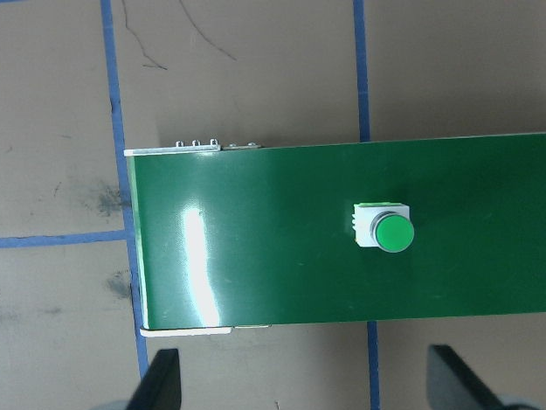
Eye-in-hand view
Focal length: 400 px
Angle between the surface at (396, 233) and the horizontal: 5 deg
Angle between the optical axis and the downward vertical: 6 deg
